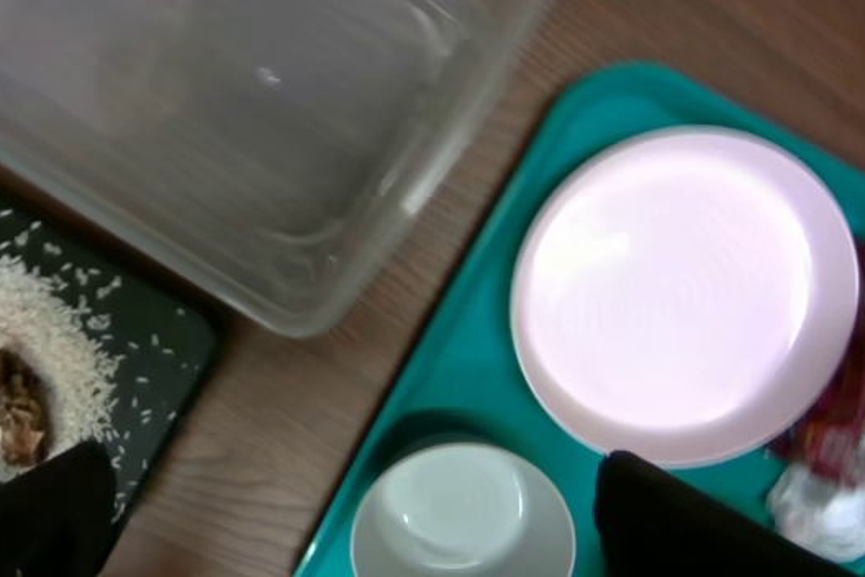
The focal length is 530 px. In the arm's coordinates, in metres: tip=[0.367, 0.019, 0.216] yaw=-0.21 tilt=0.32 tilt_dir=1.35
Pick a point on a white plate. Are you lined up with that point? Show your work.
White plate: at (685, 287)
Spot straight below the gripper: (354, 291)
Error right in the image ~ 0.189 m
Error up in the image ~ 0.006 m
Image right, in the arm's axes = (cos(yaw), sin(yaw)) = (cos(-0.21), sin(-0.21)) = (0.978, -0.208)
Image up, in the arm's axes = (-sin(yaw), cos(yaw)) = (0.208, 0.978)
Move = error right * image right + error up * image up = 0.189 * (0.978, -0.208) + 0.006 * (0.208, 0.978) = (0.186, -0.033) m
Target = tip + move = (0.367, 0.019) + (0.186, -0.033) = (0.553, -0.014) m
Length of the move = sqrt(0.186**2 + (-0.033)**2) = 0.189 m
Lined up (within 0.02 m)? 0.189 >= 0.02, so no
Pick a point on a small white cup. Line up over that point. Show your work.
Small white cup: at (462, 513)
Spot straight below the gripper: (354, 291)
Error right in the image ~ 0.067 m
Error up in the image ~ -0.136 m
Image right, in the arm's axes = (cos(yaw), sin(yaw)) = (cos(-0.21), sin(-0.21)) = (0.978, -0.208)
Image up, in the arm's axes = (-sin(yaw), cos(yaw)) = (0.208, 0.978)
Move = error right * image right + error up * image up = 0.067 * (0.978, -0.208) + (-0.136) * (0.208, 0.978) = (0.037, -0.147) m
Target = tip + move = (0.367, 0.019) + (0.037, -0.147) = (0.404, -0.128) m
Length of the move = sqrt(0.037**2 + (-0.147)**2) = 0.152 m
Lined up before the move (within 0.02 m)? 0.152 >= 0.02, so no
